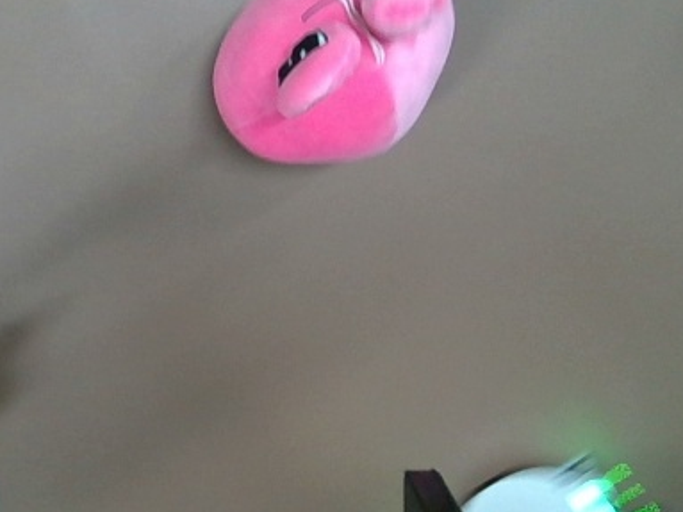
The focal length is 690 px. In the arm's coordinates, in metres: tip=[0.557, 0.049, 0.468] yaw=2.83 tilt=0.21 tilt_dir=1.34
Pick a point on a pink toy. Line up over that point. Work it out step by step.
Pink toy: pixel (332, 59)
Spot straight below the gripper: (218, 128)
Error right in the image ~ 0.071 m
Error up in the image ~ 0.073 m
Image right, in the arm's axes = (cos(yaw), sin(yaw)) = (cos(2.83), sin(2.83)) = (-0.952, 0.307)
Image up, in the arm's axes = (-sin(yaw), cos(yaw)) = (-0.307, -0.952)
Move = error right * image right + error up * image up = 0.071 * (-0.952, 0.307) + 0.073 * (-0.307, -0.952) = (-0.090, -0.048) m
New position = tip + move = (0.557, 0.049) + (-0.090, -0.048) = (0.467, 0.001) m
Length of the move = sqrt((-0.090)**2 + (-0.048)**2) = 0.102 m
Lined up to begin with (within 0.02 m)? 0.102 >= 0.02, so no
